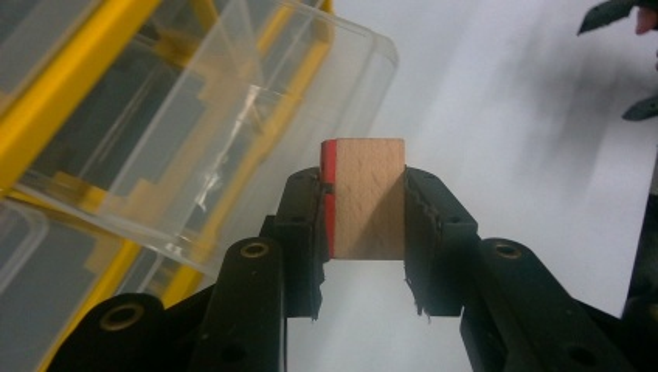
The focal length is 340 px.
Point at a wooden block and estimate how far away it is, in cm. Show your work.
Location: (363, 161)
Endpoints: (363, 140), (363, 258)
Apparent size = 258 − 140 = 118 px
True size ≈ 3.1 cm
Depth = focal length × true size ÷ apparent size = 340 × 3.1 ÷ 118 = 8.9 cm
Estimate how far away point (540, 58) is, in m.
0.37
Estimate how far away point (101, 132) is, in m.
0.21
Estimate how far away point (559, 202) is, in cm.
32.6
